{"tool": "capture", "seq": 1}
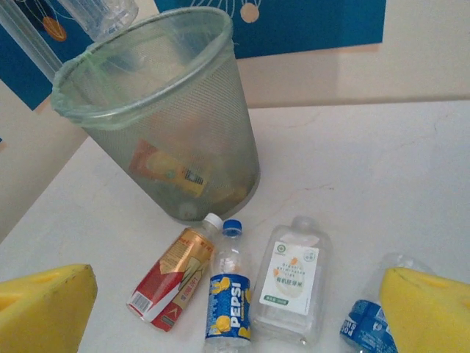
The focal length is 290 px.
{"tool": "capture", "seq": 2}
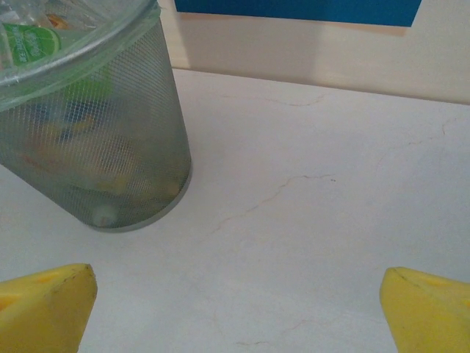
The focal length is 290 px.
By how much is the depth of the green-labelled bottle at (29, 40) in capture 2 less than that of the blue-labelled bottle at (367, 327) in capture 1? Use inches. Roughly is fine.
3
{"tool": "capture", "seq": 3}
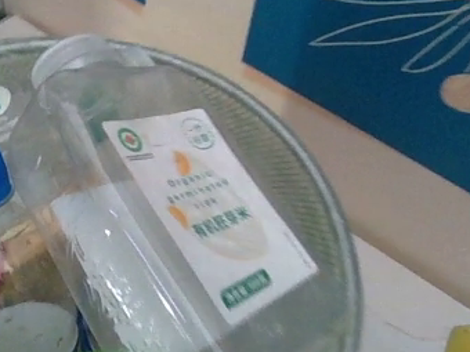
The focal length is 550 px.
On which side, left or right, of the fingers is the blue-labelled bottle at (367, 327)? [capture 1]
right
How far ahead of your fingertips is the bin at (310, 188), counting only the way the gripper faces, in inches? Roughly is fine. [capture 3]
7
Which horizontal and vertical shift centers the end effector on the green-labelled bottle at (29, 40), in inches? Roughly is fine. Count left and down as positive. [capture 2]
6, -3
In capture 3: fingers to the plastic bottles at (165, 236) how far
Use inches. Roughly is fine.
4
